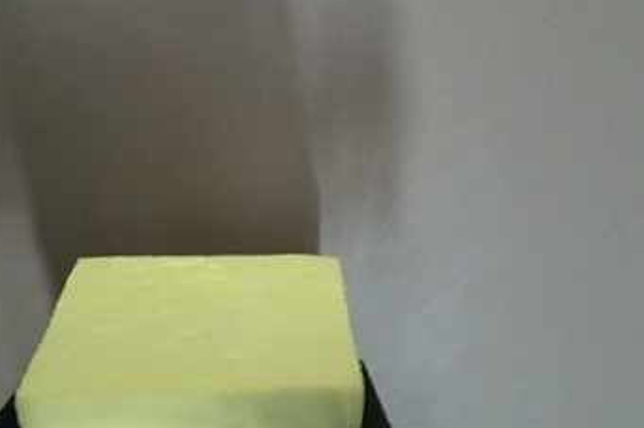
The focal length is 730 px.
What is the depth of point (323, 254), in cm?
19.2
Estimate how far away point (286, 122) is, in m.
0.184
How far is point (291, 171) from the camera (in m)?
0.187
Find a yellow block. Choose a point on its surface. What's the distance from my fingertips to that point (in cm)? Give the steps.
Where the fingertips would meet: pixel (202, 416), depth ~ 16.4 cm
Yellow block: pixel (190, 397), depth ~ 11.9 cm
Forward = object depth - fingertip depth = 11.9 - 16.4 = -4.5 cm
Right of the fingertips ~ 0.1 cm
Down from the fingertips ~ -2.0 cm
Straight-line distance = sqrt(forward**2 + right**2 + down**2) = sqrt((-4.5)**2 + 0.1**2 + (-2.0)**2) = 4.9 cm
